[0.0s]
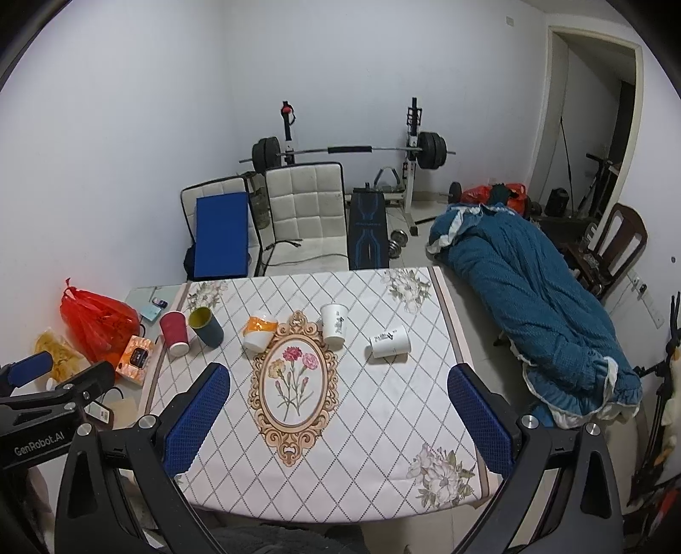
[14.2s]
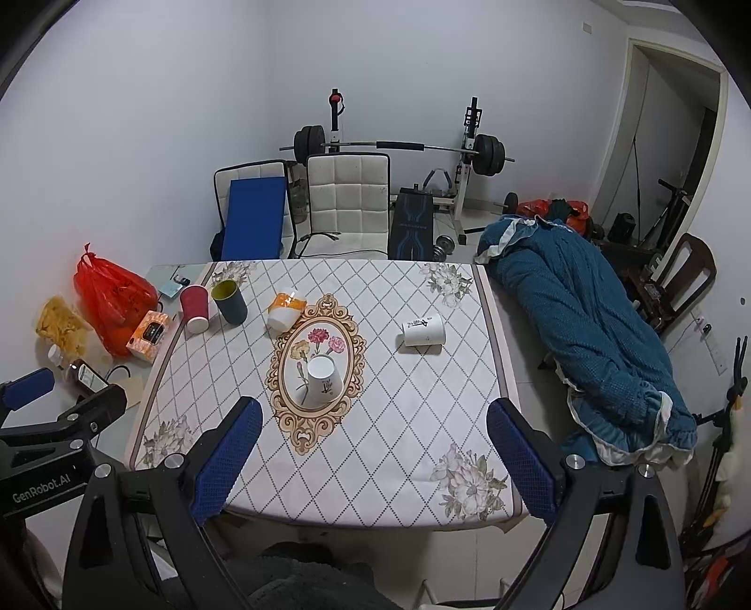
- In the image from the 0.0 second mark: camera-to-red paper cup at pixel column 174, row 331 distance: 62.9 cm
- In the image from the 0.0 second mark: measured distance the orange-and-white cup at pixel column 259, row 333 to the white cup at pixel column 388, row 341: 31.7 cm
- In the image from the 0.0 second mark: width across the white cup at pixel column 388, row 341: 6.4 cm
